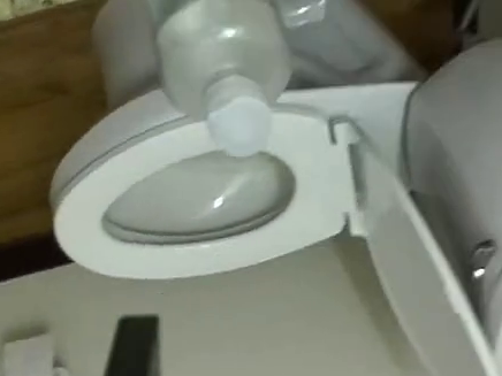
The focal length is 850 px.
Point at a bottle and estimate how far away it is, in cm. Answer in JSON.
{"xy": [214, 16], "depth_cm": 35.0}
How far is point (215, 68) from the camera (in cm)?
34.9
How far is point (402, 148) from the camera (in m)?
1.252
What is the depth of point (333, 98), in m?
1.191
